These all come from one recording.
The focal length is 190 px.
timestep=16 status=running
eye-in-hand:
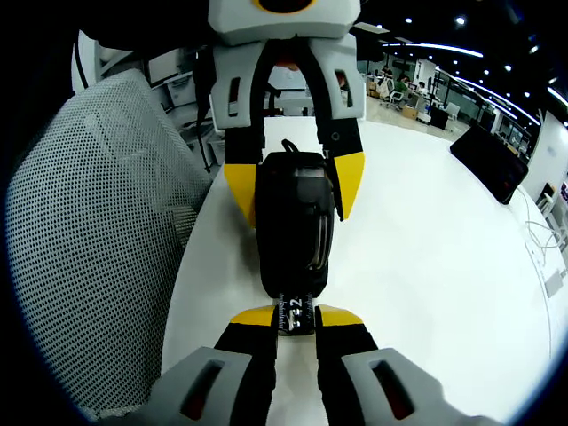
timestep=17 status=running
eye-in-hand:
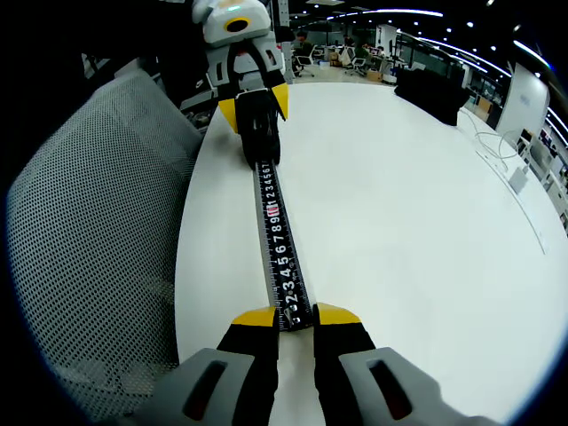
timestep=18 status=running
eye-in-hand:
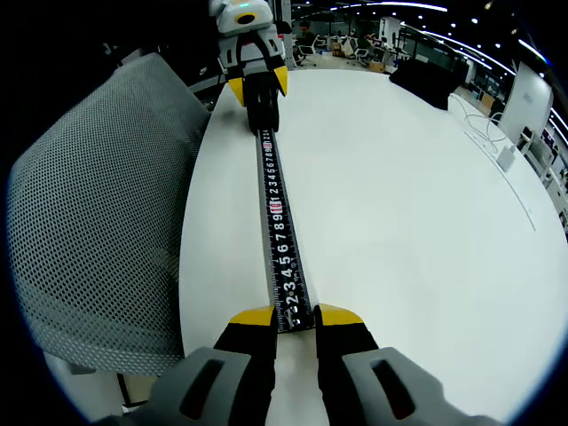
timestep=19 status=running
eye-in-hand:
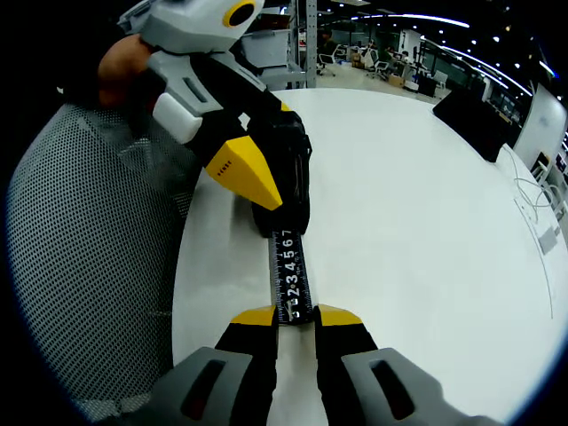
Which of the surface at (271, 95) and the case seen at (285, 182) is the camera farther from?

the surface at (271, 95)

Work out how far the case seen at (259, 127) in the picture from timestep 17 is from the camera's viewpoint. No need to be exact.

0.19 metres

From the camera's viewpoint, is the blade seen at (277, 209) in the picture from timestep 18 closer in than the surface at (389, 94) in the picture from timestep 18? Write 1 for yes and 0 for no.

1

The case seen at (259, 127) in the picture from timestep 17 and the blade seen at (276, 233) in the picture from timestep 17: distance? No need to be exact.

0.12 metres

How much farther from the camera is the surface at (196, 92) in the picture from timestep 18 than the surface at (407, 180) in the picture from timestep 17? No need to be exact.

0.64 metres

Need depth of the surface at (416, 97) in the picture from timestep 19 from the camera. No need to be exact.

2.49 metres

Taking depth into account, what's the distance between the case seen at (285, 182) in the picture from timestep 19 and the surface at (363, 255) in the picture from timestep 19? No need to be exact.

0.09 metres

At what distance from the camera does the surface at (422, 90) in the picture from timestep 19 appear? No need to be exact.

2.71 metres

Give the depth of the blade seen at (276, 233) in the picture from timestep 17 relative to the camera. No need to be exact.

0.16 metres

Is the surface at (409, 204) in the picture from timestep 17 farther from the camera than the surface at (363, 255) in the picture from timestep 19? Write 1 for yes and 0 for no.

1

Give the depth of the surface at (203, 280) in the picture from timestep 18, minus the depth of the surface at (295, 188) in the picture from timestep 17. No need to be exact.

-0.06 metres

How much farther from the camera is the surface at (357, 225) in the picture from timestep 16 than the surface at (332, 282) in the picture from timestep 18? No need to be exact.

0.05 metres

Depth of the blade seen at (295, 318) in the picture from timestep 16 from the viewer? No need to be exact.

0.11 metres

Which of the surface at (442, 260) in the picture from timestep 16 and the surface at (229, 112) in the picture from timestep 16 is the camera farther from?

the surface at (442, 260) in the picture from timestep 16

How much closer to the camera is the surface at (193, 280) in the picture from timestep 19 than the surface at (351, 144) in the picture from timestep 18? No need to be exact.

0.09 metres

